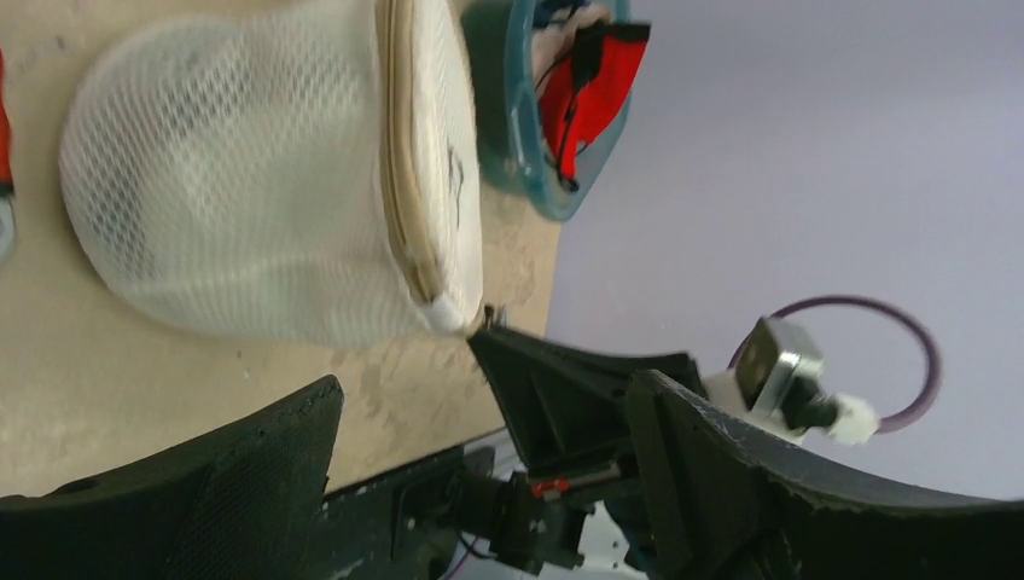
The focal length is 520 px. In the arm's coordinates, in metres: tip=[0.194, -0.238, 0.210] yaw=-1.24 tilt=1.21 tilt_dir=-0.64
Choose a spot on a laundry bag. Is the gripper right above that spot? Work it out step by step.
Laundry bag: pixel (272, 174)
Spot straight below the gripper: (78, 297)
Offset right in the picture ≈ 0.020 m
Offset up in the picture ≈ 0.055 m
Picture right, in the arm's axes = (cos(yaw), sin(yaw)) = (cos(-1.24), sin(-1.24)) = (0.325, -0.946)
Picture up, in the arm's axes = (-sin(yaw), cos(yaw)) = (0.946, 0.325)
Move = offset right · picture right + offset up · picture up = 0.020 · (0.325, -0.946) + 0.055 · (0.946, 0.325) = (0.059, -0.001) m
Target = tip + move = (0.194, -0.238) + (0.059, -0.001) = (0.253, -0.239) m
Length of the move = √(0.059² + (-0.001)²) = 0.059 m
Lined up (within 0.02 m)? 0.059 ≥ 0.02, so no
